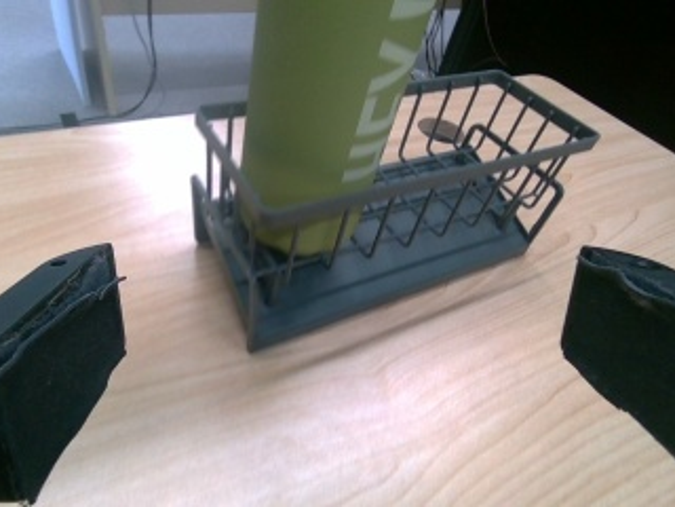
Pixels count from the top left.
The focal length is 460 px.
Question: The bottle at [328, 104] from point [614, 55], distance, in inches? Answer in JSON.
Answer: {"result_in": 53}

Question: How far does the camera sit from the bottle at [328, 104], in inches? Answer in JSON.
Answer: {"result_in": 7}

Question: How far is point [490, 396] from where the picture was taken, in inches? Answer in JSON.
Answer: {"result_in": 11}

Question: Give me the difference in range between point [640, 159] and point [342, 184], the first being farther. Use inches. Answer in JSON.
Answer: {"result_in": 12}

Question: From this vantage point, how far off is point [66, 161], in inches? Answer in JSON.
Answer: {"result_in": 13}

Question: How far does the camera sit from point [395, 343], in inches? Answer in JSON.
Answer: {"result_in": 11}

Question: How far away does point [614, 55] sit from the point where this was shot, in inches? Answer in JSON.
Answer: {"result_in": 49}

